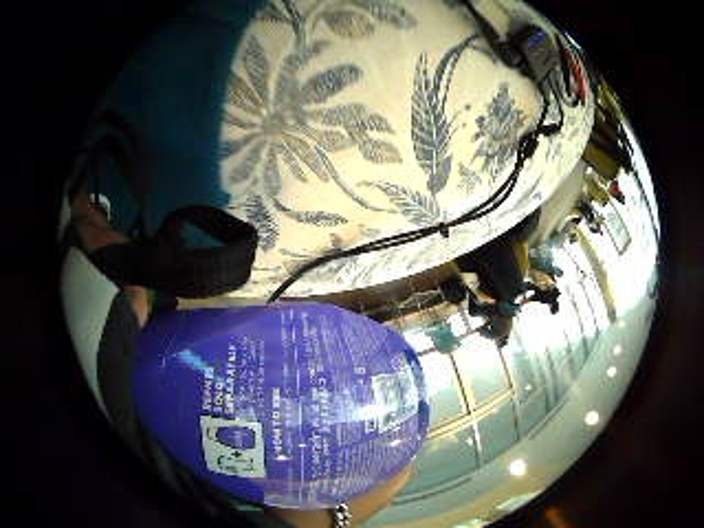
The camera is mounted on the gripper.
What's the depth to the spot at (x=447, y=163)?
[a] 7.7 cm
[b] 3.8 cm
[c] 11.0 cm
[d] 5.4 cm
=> [c]
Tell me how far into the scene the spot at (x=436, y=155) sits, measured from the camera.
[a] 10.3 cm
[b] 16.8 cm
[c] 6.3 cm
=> [a]
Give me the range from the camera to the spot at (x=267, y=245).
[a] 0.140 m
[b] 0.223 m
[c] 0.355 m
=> [a]
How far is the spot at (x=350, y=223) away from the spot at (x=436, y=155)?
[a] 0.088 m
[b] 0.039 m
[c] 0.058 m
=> [a]
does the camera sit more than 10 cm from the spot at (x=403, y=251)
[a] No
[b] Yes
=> [b]
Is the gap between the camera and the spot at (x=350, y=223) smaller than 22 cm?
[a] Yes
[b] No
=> [a]
